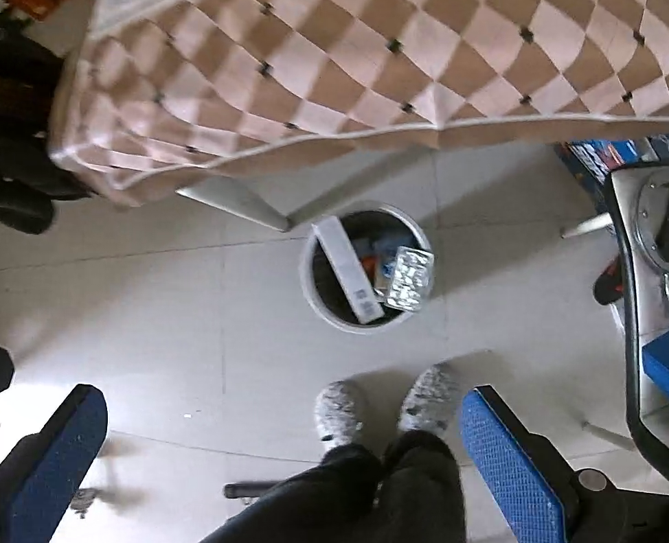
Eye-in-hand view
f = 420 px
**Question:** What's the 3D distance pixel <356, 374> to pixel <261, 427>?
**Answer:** 29.2 cm

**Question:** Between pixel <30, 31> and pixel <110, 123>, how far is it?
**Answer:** 226.8 cm

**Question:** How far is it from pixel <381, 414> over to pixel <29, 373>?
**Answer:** 131.8 cm

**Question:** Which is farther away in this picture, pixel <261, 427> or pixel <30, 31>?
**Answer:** pixel <30, 31>

